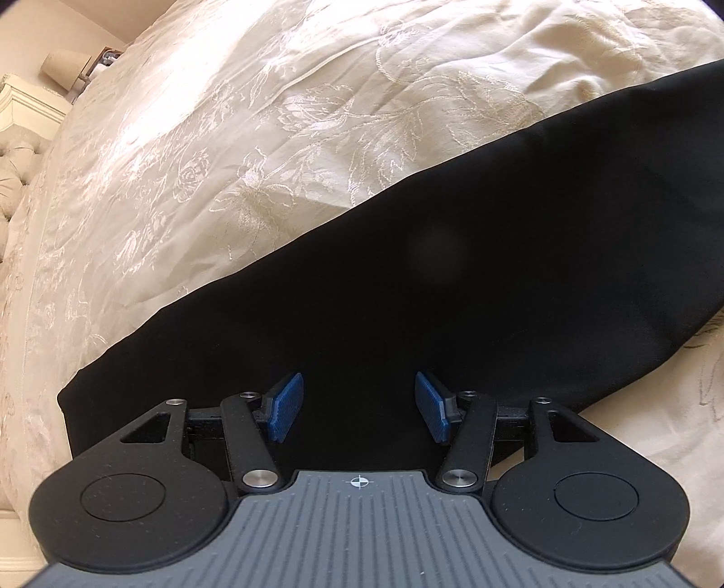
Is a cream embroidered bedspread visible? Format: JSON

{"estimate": true}

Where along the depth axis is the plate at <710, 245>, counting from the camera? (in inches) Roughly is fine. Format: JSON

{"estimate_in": null}

